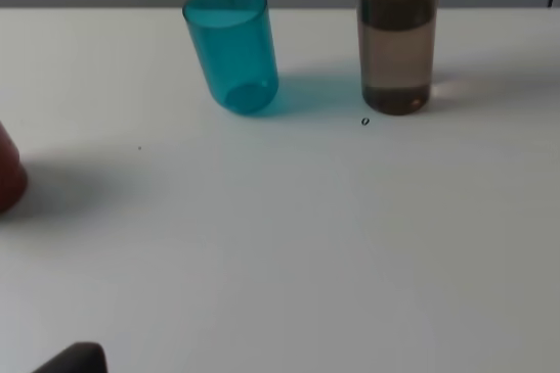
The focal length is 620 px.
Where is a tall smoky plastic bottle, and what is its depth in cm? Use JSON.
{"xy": [396, 48], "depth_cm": 48.7}
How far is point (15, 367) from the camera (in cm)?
39.8
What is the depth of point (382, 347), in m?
0.39
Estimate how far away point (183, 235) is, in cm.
46.4
